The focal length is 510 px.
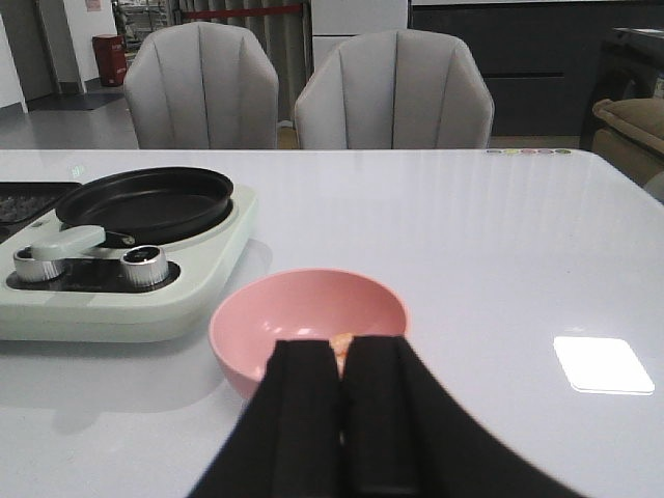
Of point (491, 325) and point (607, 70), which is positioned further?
point (607, 70)

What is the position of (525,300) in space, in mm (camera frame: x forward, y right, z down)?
(460, 176, 57)

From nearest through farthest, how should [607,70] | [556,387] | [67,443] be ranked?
[67,443], [556,387], [607,70]

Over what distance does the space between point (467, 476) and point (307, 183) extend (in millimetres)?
696

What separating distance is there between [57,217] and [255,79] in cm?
130.7

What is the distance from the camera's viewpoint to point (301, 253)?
55.0 cm

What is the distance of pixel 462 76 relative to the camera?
1.21 meters

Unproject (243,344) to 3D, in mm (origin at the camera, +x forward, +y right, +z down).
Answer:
(354, -59, 75)

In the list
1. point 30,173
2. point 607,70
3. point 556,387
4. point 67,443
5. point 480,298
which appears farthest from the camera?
point 607,70

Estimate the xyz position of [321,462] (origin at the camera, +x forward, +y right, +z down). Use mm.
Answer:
(75, -1, 33)

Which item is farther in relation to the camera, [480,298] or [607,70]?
[607,70]

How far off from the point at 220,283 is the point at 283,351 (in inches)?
12.60

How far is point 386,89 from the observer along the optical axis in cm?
131.2

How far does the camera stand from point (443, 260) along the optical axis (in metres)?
0.53

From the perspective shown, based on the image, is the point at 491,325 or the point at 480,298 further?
the point at 480,298

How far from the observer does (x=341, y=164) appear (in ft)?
2.73

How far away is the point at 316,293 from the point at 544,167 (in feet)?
1.76

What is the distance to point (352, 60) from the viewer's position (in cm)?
129.6

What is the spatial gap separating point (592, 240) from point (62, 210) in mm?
545

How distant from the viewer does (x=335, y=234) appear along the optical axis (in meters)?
0.59

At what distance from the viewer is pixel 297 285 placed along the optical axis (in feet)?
1.28

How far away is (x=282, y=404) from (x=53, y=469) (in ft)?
0.96

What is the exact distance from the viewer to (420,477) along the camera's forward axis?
7.5 centimetres
